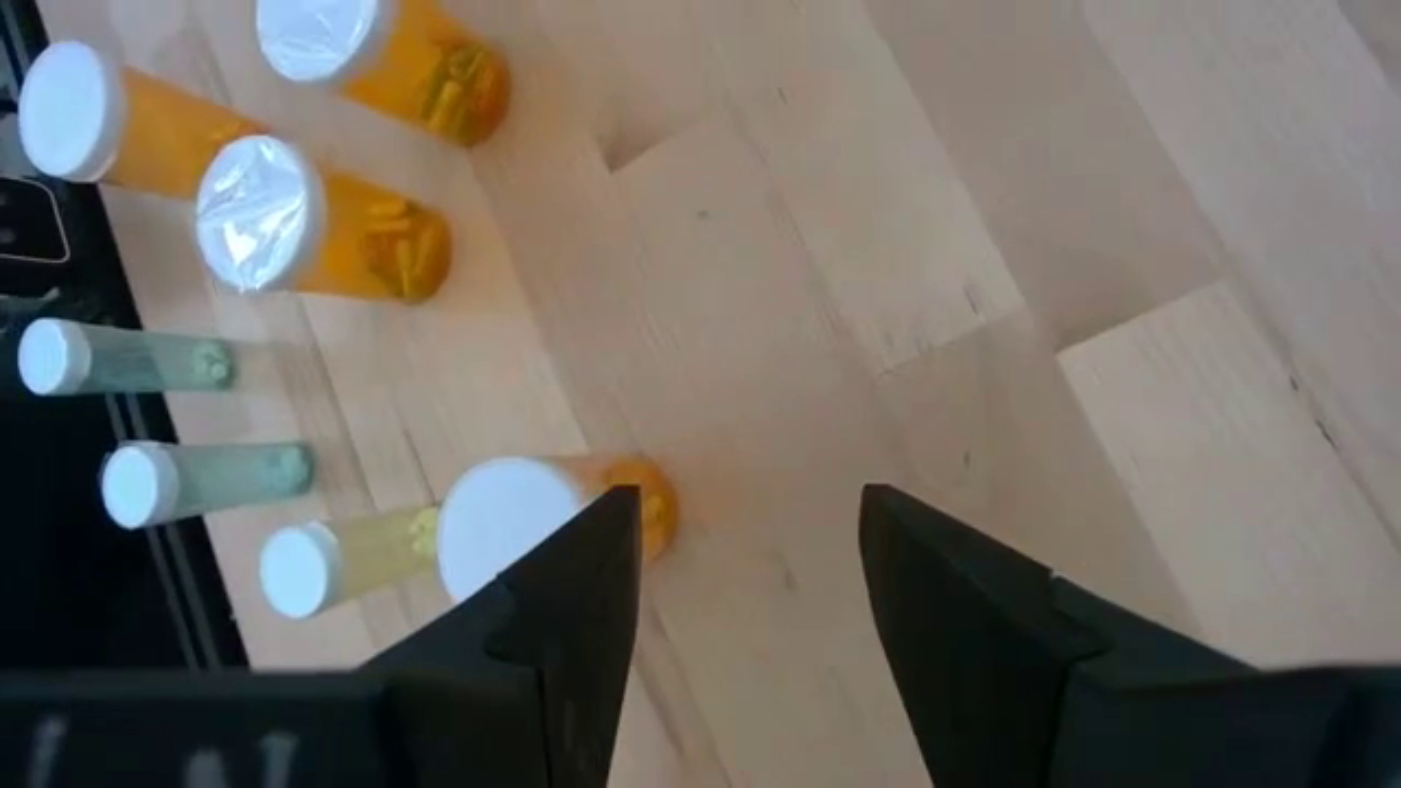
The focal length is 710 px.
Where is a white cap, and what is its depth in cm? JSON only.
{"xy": [259, 206], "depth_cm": 20.0}
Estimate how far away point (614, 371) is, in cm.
23.7
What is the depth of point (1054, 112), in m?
0.192
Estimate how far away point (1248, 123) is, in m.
0.177
